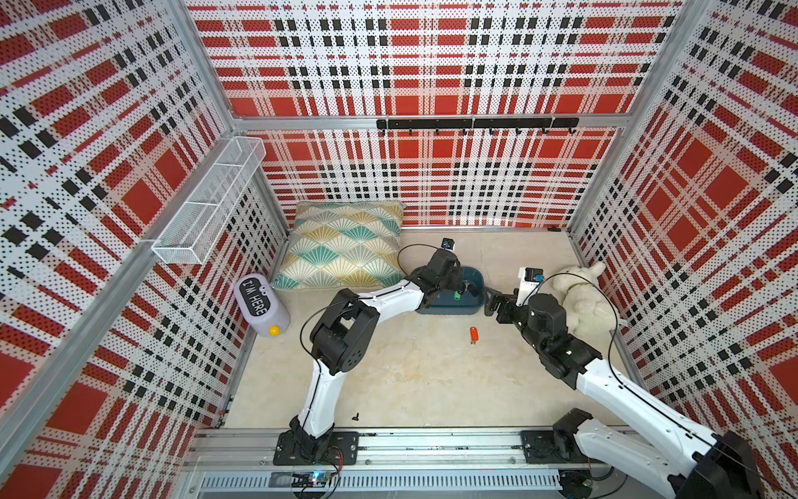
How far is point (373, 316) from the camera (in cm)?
53.9
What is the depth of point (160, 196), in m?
0.677
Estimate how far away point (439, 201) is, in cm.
121.2
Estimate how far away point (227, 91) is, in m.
0.860
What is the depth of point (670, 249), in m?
0.803
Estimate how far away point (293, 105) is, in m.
0.891
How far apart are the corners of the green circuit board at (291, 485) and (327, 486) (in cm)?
9.9
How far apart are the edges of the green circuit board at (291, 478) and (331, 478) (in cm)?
11.4
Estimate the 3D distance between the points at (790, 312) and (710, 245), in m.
0.194
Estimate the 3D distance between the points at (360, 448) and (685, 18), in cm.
130.0
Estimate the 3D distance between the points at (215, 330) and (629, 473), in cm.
101.3
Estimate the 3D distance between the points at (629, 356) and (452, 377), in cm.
57.0
